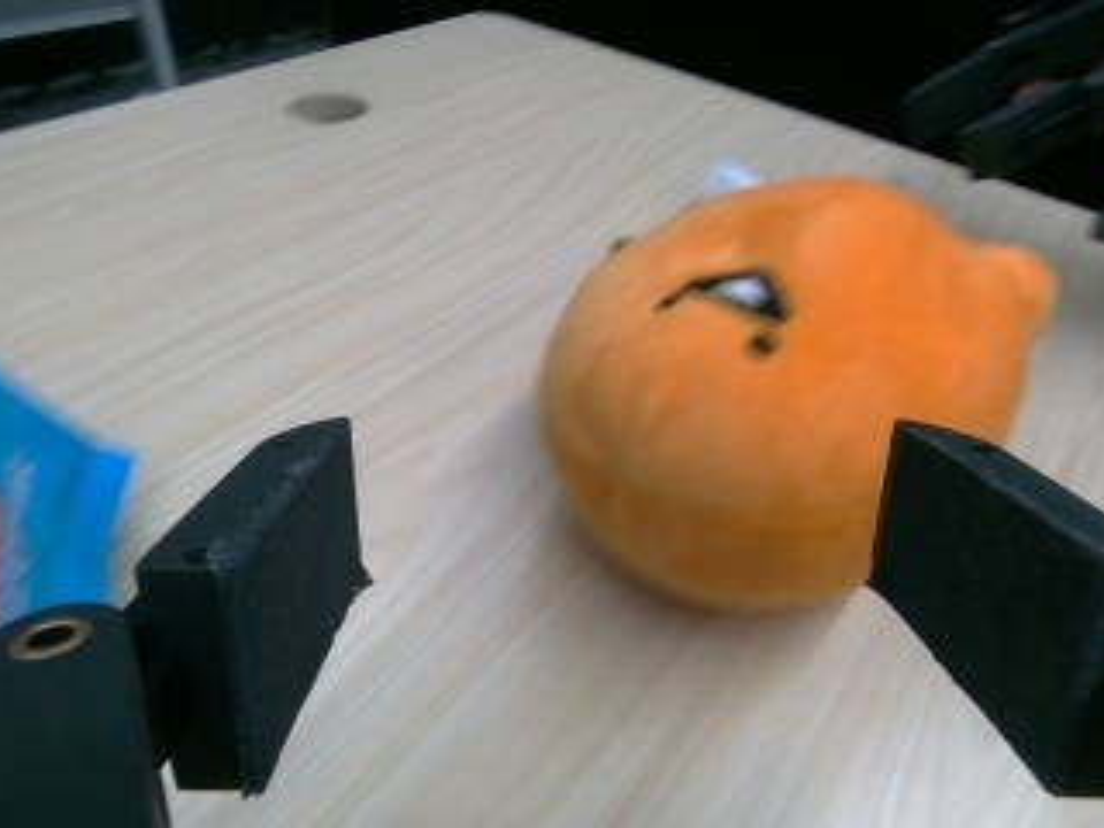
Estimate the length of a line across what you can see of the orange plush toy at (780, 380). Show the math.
Real size ~ 12.1 cm
Edge pixels: (682, 594), (873, 181)
Size in the image = sqrt((873 - 682)**2 + (594 - 181)**2) = 455 px
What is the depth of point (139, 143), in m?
0.42
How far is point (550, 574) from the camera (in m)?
0.23
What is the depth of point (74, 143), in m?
0.41
